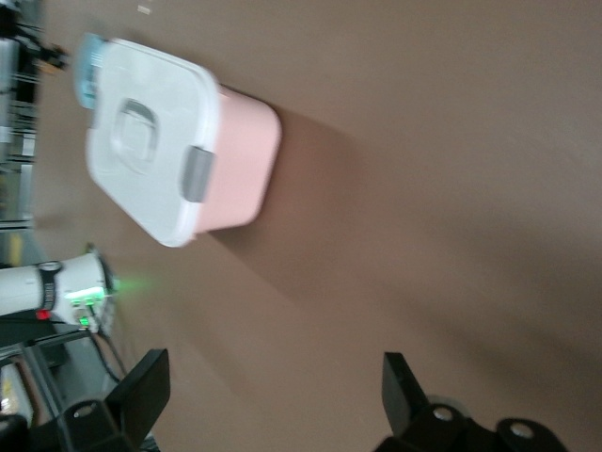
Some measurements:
Question: Which is further off, pixel <508, 113> or pixel <324, 131>?
Answer: pixel <324, 131>

Question: i need the depth for pixel <319, 125>
I need it in millimeters.
Answer: 511

Question: Which one's further back, pixel <95, 127> or pixel <509, 415>?
Answer: pixel <95, 127>

Question: Depth of pixel <568, 403> from the viewer in millimeters?
Answer: 337

Question: Can you tell how far pixel <231, 117> is from the camera in millimeters?
Answer: 445

Question: what's the real distance pixel <508, 113> to pixel <231, 117>
I need it in millimeters.
Answer: 305

